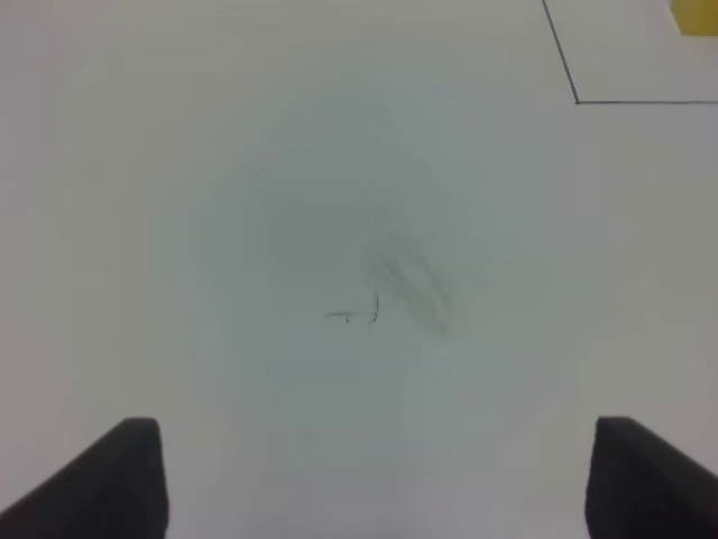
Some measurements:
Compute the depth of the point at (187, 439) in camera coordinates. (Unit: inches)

14.1 in

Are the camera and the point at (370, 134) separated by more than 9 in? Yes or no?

yes

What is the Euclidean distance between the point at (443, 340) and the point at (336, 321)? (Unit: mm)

63 mm

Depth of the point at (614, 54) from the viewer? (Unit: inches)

21.0 in

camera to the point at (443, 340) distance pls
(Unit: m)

0.393 m

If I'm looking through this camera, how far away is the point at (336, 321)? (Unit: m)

0.398 m

